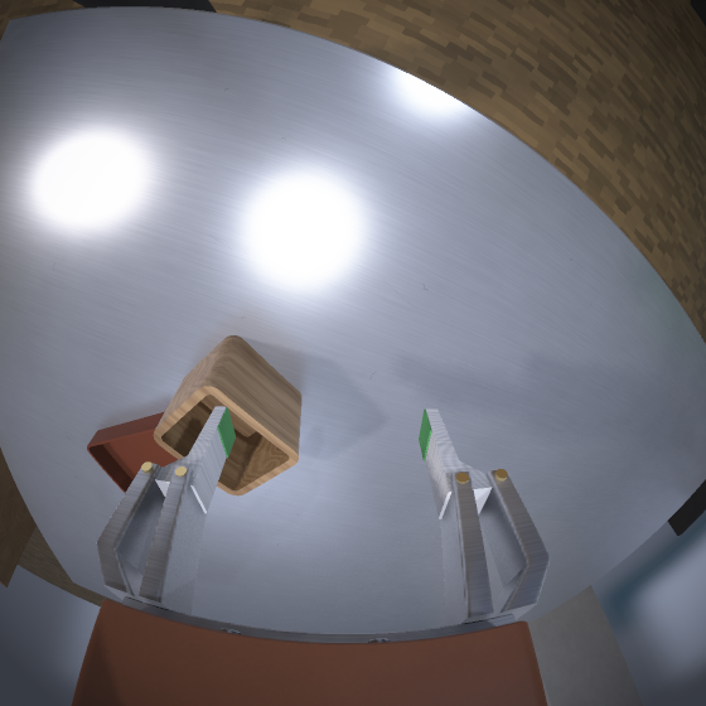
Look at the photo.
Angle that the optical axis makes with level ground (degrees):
61°
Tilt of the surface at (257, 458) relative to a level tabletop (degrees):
90°
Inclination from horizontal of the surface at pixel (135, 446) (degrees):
0°
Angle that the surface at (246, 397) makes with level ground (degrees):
90°
